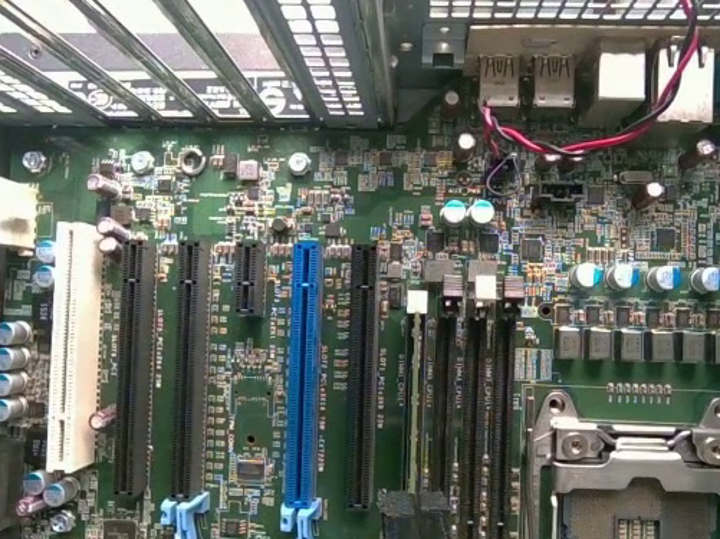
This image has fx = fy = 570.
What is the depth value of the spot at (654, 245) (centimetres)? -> About 19.3 cm.
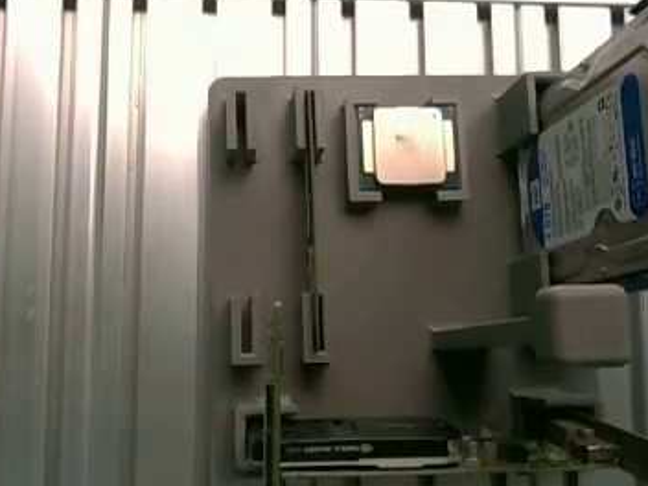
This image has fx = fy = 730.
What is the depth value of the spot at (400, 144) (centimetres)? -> About 40.0 cm.
